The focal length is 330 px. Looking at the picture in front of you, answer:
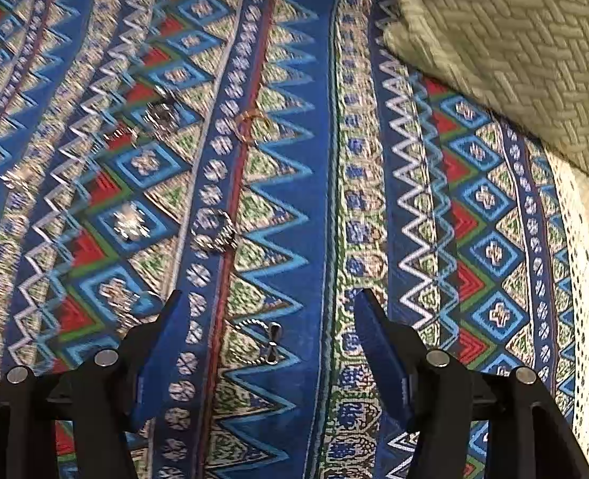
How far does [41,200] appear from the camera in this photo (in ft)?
0.495

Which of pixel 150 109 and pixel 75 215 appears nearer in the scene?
pixel 75 215

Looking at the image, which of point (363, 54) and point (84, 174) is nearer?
point (84, 174)

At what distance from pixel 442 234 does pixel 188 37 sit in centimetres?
22.0

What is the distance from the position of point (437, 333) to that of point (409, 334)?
0.253ft

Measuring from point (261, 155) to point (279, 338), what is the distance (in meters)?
0.097

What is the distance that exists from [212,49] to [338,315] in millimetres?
192

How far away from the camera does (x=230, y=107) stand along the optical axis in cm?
18.2

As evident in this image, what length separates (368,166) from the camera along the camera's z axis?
178mm

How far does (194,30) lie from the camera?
20.1cm

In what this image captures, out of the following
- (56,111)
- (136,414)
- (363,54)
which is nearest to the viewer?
(136,414)

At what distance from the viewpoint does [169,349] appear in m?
0.088

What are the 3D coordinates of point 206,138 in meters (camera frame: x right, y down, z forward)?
(-0.050, -0.057, 0.174)

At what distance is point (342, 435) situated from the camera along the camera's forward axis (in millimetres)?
131

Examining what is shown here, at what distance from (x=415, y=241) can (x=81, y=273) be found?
6.99 inches

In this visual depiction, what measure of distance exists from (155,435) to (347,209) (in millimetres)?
148

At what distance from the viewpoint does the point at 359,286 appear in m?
0.156

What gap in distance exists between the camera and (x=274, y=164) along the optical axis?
172 millimetres

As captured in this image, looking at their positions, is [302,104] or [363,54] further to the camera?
[363,54]

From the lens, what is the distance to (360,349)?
0.480 ft

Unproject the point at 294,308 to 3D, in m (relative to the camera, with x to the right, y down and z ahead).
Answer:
(0.000, 0.032, 0.150)

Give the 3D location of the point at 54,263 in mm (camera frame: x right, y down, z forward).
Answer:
(-128, 16, 141)

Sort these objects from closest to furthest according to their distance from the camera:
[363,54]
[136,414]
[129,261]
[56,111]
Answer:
[136,414] < [129,261] < [56,111] < [363,54]
